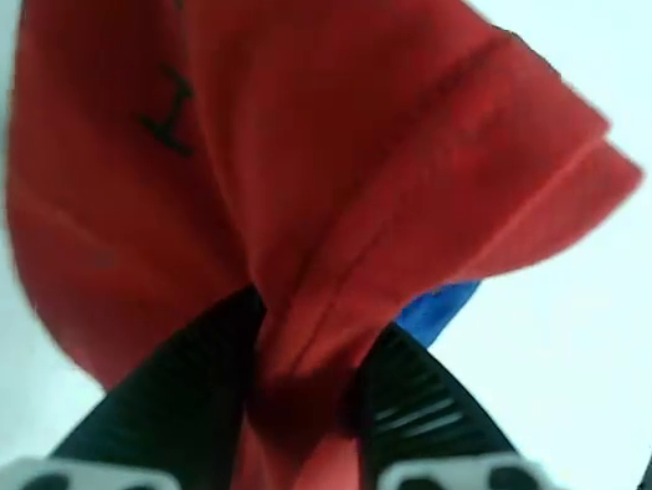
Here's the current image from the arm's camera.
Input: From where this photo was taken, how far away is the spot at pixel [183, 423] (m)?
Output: 0.091
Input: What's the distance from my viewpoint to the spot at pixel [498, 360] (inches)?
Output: 12.9
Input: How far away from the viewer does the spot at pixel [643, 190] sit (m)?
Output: 0.350
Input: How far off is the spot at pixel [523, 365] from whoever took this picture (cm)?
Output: 33.4
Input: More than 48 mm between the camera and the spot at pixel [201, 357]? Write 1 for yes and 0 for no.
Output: 1
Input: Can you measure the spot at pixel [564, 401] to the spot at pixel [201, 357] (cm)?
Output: 30.2
